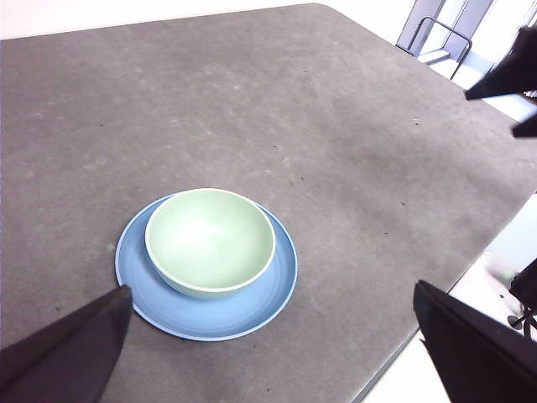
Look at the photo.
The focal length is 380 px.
Relative to where the gripper currently aims, the plate located at (261, 306) lies 2 cm to the left and 18 cm down.
The approach depth from the fingertips to the bowl located at (211, 239) is about 32 cm.
The approach depth from the fingertips to the plate located at (261, 306) is about 25 cm.
Horizontally, the bowl located at (211, 239) is offset from the gripper to the left.
